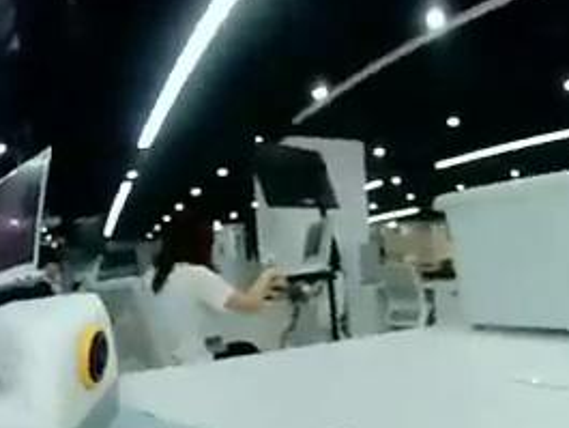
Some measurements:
From the camera, how far is pixel (x=451, y=170)?
1) 5.3 meters
2) 3.1 meters
1
Please compute the straight-line distance between pixel (x=149, y=20) and pixel (x=237, y=179).
1) 2.9 meters
2) 1.6 meters
1
How far away does pixel (x=443, y=160) sit from the point where this was shot?
1) 5.2 meters
2) 2.9 meters
1
whats closer to the camera pixel (x=424, y=39) or pixel (x=54, y=319)
1) pixel (x=54, y=319)
2) pixel (x=424, y=39)
1
Please report the distance between the lens and pixel (x=149, y=20).
1) 3.2 meters
2) 1.1 meters
3) 1.9 meters
4) 5.4 meters
1
Now find how far pixel (x=467, y=11) is from pixel (x=443, y=160).
1) 2.5 meters
2) 3.5 meters
1
the depth at pixel (x=237, y=179)?
1) 3.3 meters
2) 5.8 meters
2
Depth of pixel (x=467, y=11) from the viewer?
1) 0.6 meters
2) 1.4 meters
3) 3.0 meters
4) 6.4 meters
3
